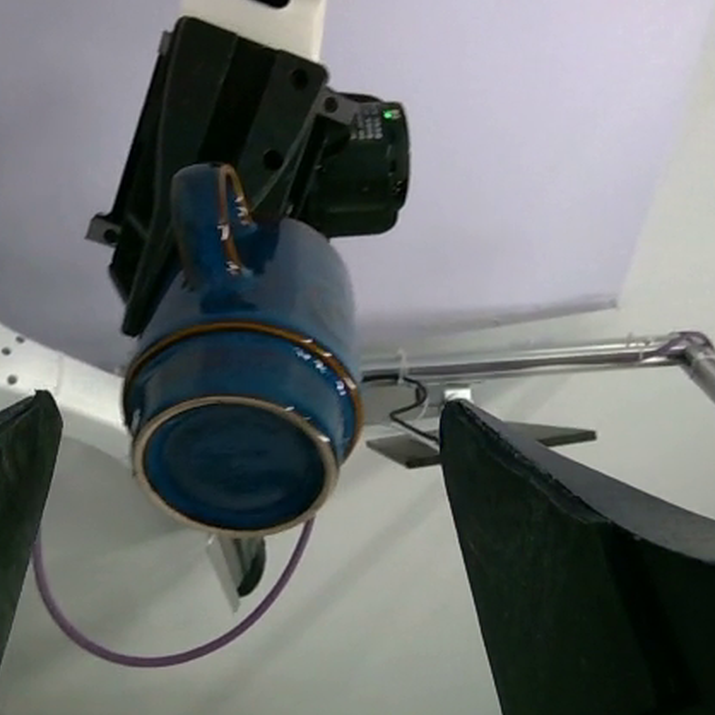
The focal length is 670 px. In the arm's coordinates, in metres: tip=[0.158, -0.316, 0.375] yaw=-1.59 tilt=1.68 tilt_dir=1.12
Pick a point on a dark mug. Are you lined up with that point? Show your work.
Dark mug: pixel (243, 406)
Where the gripper would land, going straight down: (246, 408)
Error right in the picture ≈ 0.000 m
Error up in the picture ≈ -0.002 m
Picture right, in the arm's axes = (cos(yaw), sin(yaw)) = (cos(-1.59), sin(-1.59)) = (-0.019, -1.000)
Picture up, in the arm's axes = (-sin(yaw), cos(yaw)) = (1.000, -0.019)
Move = error right * picture right + error up * picture up = 0.000 * (-0.019, -1.000) + (-0.002) * (1.000, -0.019) = (-0.002, 0.000) m
New position = tip + move = (0.158, -0.316) + (-0.002, 0.000) = (0.156, -0.316) m
Distance to move = sqrt((-0.002)^2 + 0.000^2) = 0.002 m
Lined up (within 0.02 m)? 0.002 < 0.02, so yes
